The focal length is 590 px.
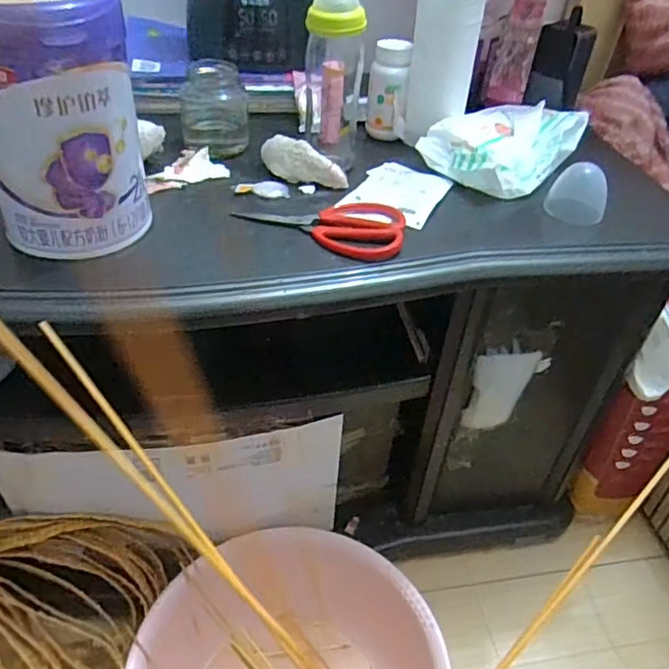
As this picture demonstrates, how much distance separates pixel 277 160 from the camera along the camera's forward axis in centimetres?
62.5

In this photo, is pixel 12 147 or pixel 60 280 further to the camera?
pixel 60 280

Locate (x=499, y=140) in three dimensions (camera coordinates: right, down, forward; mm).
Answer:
(192, -227, 690)

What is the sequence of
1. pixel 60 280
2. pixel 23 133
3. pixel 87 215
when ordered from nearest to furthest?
1. pixel 23 133
2. pixel 87 215
3. pixel 60 280

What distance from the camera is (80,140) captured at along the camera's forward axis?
1.468 ft

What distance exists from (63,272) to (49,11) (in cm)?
21.7

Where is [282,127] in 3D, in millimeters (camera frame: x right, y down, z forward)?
(-67, -270, 772)

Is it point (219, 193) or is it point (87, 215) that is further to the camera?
point (219, 193)

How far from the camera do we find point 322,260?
1.753 ft

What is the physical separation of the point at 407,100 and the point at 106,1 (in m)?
0.360

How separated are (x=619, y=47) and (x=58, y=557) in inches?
42.81

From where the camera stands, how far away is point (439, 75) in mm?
673

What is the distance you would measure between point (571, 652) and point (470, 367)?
46.1 cm

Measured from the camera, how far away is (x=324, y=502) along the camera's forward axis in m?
0.798

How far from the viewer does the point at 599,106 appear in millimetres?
848

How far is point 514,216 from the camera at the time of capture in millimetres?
621

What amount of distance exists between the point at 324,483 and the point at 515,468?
29.7cm

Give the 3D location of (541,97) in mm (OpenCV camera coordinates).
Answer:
(259, -297, 742)

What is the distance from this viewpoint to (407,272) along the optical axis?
545mm

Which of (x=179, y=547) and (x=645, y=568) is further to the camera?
(x=645, y=568)

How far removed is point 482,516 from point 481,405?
0.267 meters

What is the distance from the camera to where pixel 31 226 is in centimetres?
48.0

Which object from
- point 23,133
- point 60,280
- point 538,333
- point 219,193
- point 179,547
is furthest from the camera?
point 179,547
